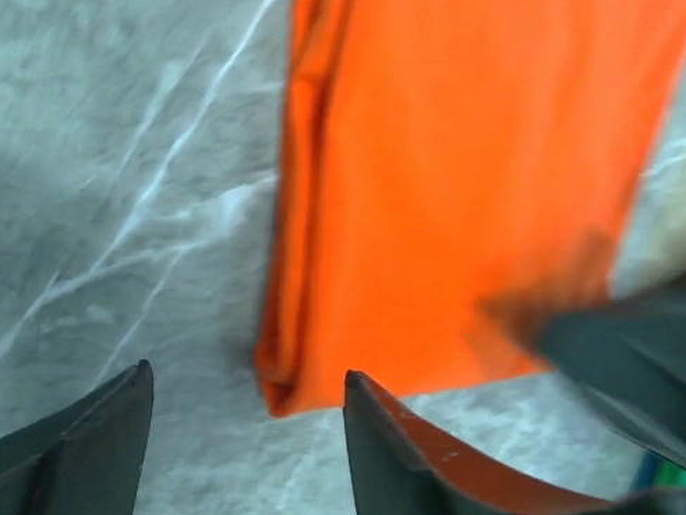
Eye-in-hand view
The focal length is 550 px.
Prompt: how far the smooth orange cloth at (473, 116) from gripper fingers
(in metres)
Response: The fingertips are 0.137 metres from the smooth orange cloth at (473, 116).

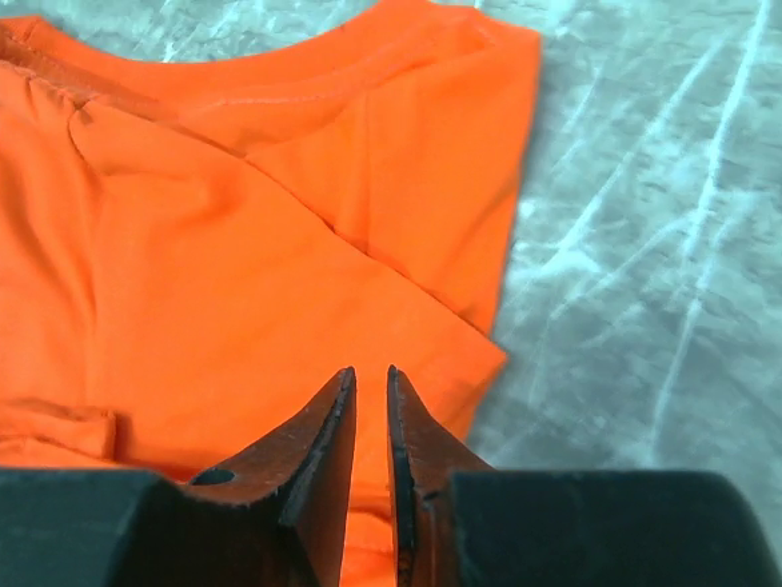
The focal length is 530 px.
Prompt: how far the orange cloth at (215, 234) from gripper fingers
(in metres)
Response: The fingertips are 0.116 metres from the orange cloth at (215, 234).

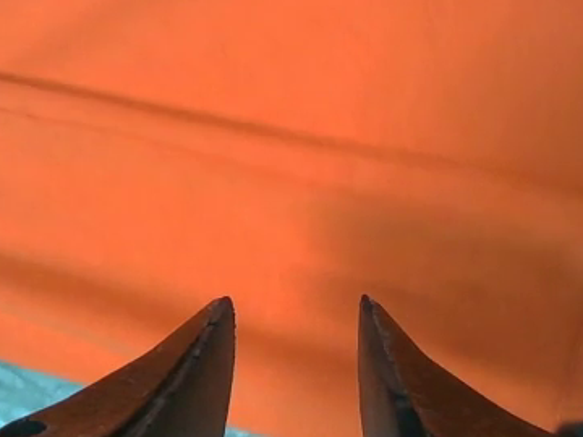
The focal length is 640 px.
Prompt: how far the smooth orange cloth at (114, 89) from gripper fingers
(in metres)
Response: The fingertips are 0.083 metres from the smooth orange cloth at (114, 89).

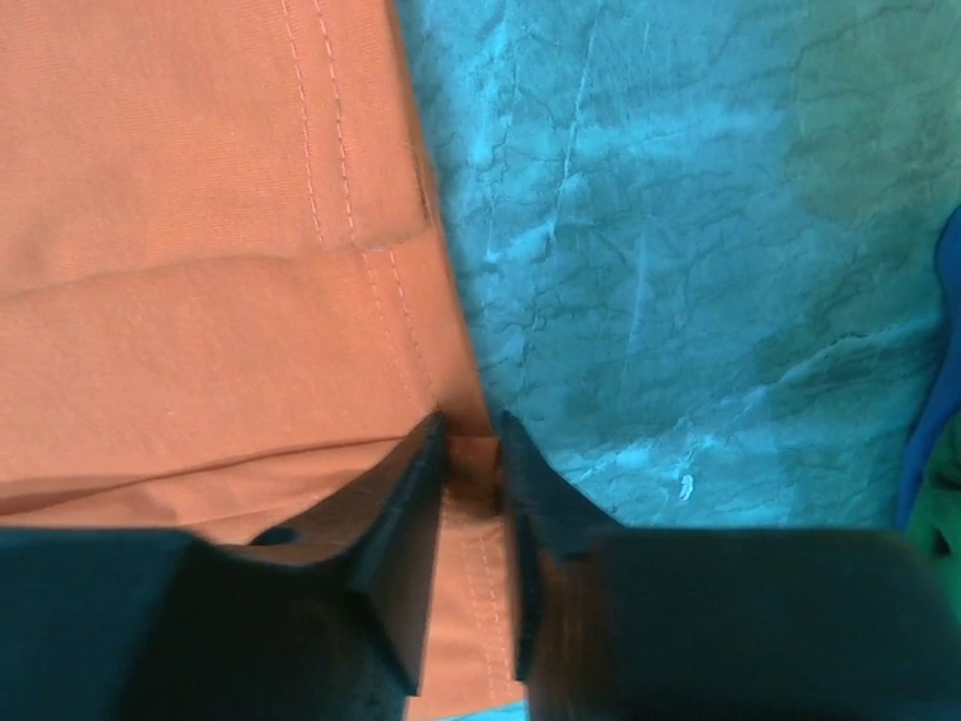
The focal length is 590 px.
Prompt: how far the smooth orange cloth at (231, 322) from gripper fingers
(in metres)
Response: The fingertips are 0.063 metres from the smooth orange cloth at (231, 322).

